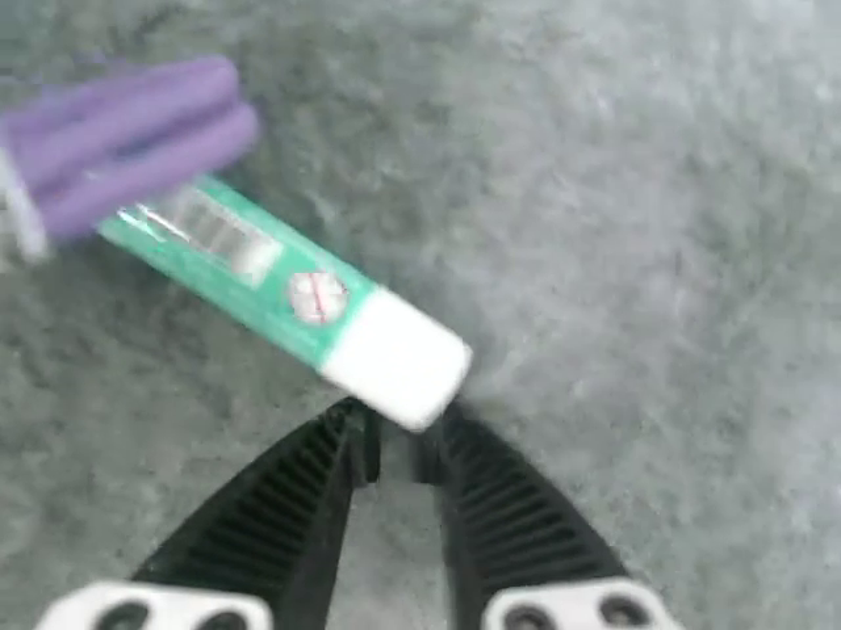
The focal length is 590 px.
Width across the white cap, please. Answer in meters. No need to be exact. Just the number. -> 0.02
